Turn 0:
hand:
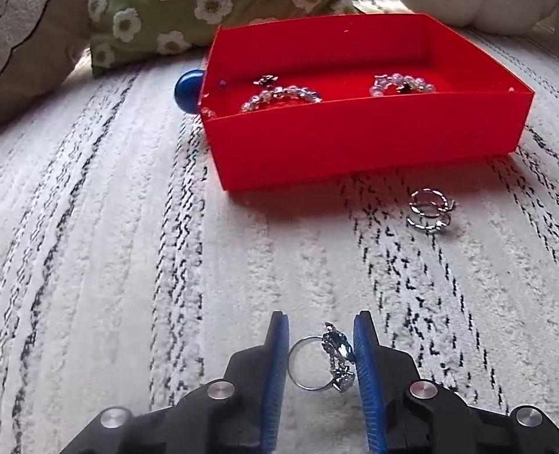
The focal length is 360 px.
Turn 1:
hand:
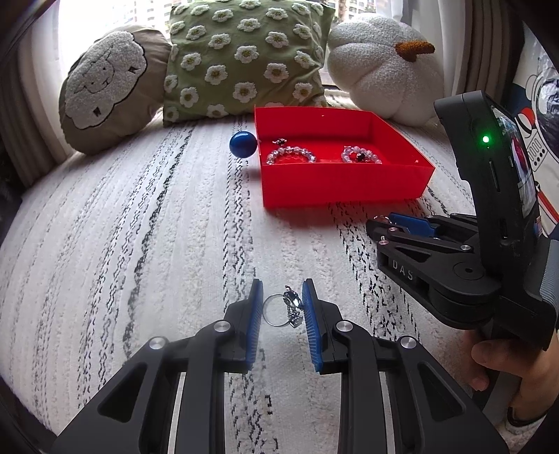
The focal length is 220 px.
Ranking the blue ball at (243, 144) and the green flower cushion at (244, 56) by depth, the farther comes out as the green flower cushion.
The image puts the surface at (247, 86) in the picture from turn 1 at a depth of 0.347 meters.
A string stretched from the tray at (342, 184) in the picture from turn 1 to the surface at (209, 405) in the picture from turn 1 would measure 0.202 meters.
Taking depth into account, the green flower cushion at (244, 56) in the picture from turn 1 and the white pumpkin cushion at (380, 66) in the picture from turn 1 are 0.298 meters apart.
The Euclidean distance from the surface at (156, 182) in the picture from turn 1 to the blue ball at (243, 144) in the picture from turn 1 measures 0.136 meters.
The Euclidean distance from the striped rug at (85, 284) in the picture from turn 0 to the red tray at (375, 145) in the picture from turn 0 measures 0.185 meters.
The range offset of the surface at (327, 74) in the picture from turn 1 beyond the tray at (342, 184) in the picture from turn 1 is 0.313 meters.
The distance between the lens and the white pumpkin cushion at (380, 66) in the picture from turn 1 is 0.335 meters.
